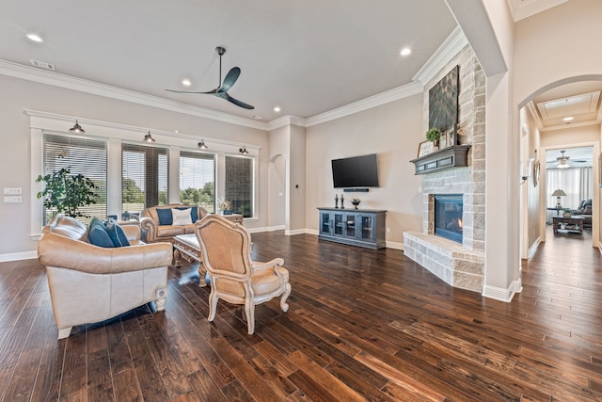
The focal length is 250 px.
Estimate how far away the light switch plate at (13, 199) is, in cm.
441.4
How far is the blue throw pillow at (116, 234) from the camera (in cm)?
269.7
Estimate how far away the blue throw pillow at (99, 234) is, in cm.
246.5
